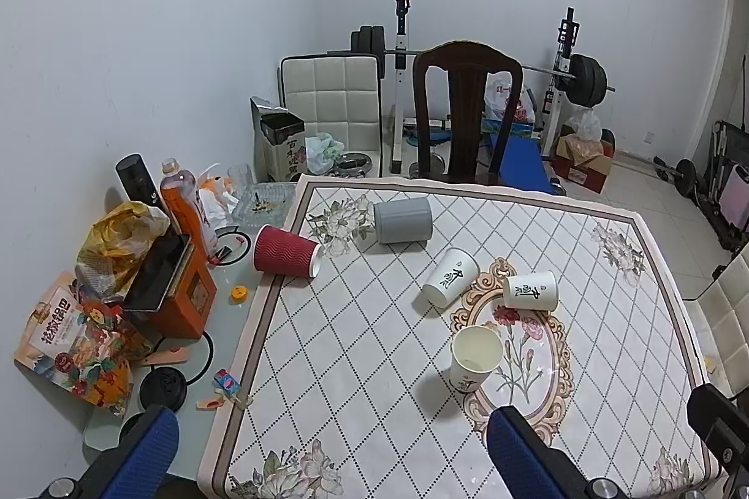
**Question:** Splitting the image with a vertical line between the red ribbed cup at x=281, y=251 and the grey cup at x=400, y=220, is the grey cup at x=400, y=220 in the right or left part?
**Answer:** Right

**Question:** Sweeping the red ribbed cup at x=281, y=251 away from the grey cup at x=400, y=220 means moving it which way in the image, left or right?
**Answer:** Left

